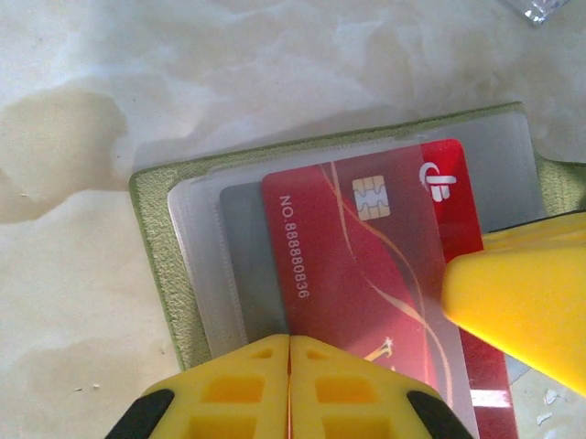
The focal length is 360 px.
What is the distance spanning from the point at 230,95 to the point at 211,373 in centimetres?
7.0

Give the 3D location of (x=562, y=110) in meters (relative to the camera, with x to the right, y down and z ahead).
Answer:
(0.130, -0.053, 0.168)

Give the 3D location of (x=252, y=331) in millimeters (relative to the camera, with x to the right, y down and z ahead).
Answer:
(-8, 27, 88)

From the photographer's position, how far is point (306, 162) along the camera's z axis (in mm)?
93

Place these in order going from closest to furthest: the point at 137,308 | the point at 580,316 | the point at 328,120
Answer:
the point at 580,316 → the point at 137,308 → the point at 328,120

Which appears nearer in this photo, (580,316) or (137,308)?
(580,316)

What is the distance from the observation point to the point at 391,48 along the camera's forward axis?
0.406 ft

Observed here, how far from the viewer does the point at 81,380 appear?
0.082 m

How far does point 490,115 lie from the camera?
12.9 cm

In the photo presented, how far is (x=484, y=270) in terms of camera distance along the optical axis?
80 mm

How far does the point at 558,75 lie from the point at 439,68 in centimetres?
7.9

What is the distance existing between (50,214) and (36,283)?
15 mm

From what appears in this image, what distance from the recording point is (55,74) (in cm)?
8.1

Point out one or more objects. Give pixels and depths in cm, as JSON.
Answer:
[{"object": "red card", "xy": [366, 265], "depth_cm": 9.0}]

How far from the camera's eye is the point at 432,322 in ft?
0.307

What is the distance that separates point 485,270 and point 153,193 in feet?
0.260

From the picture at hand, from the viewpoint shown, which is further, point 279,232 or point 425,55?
point 425,55

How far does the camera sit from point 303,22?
10.9 centimetres
